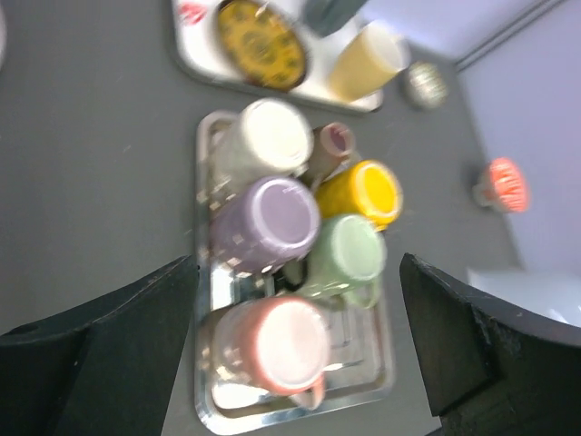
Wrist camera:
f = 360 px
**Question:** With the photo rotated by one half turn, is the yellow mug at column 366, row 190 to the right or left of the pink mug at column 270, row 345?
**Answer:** left

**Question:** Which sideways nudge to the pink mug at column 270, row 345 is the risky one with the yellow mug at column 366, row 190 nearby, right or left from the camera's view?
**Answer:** right

